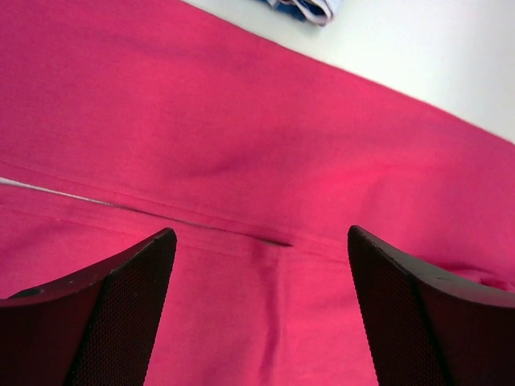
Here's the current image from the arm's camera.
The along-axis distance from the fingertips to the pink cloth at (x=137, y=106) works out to 0.172 m.
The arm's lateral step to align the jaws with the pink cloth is 0.116 m left.
